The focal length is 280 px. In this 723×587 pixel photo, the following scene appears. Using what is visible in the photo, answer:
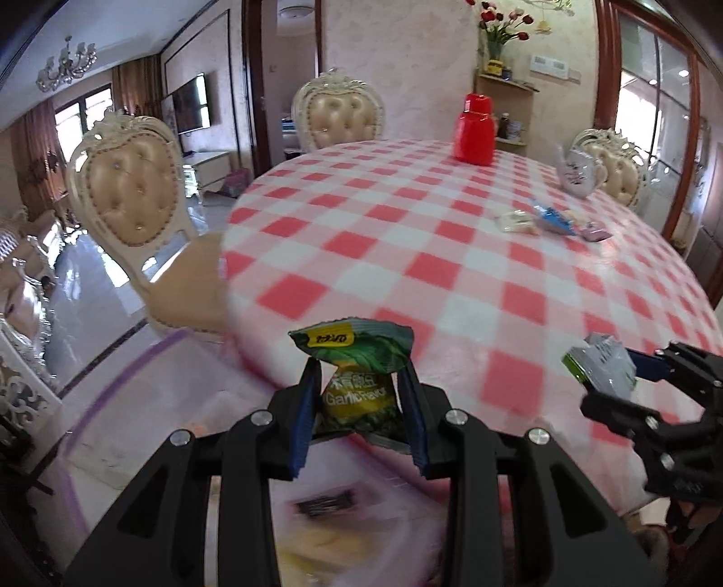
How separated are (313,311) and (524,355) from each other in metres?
0.200

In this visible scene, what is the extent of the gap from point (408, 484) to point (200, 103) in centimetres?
383.3

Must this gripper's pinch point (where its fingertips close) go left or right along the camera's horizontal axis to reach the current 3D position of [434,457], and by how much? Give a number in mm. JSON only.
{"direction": "right", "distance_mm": 21}

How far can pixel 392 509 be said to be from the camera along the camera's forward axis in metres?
0.140

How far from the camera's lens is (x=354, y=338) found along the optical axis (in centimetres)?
10.7

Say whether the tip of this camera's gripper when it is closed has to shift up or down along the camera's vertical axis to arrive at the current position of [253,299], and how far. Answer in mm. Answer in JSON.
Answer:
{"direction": "up", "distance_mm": 33}

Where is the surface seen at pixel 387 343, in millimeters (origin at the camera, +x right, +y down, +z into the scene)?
(10, 18, 107)

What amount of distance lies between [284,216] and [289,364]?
11.15 inches

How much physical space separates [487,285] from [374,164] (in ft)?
1.681

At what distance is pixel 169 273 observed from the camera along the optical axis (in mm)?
786

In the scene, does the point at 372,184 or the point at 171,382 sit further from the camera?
the point at 372,184

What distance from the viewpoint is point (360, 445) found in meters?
0.171

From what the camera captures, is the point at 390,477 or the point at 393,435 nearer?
the point at 393,435

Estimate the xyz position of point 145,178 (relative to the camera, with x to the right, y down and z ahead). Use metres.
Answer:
(-0.746, -0.415, 0.685)

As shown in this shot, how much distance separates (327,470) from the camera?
0.530 ft

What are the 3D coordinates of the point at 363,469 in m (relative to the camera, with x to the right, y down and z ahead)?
(0.002, 0.114, 0.160)

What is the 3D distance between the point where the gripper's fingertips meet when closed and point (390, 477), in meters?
0.088

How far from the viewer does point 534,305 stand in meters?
0.267

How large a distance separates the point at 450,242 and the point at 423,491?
0.307 metres

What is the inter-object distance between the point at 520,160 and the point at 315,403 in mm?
1232

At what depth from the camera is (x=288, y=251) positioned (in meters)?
0.340

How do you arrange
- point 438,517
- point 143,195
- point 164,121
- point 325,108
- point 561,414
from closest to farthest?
1. point 438,517
2. point 561,414
3. point 143,195
4. point 325,108
5. point 164,121

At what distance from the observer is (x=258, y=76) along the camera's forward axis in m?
1.834

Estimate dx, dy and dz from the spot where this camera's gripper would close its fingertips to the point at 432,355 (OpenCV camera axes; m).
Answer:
(0.059, 0.012, 0.091)

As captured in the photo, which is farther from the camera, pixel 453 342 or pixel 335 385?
pixel 453 342

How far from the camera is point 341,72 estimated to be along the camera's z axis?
1.387 m

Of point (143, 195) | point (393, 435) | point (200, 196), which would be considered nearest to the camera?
point (393, 435)
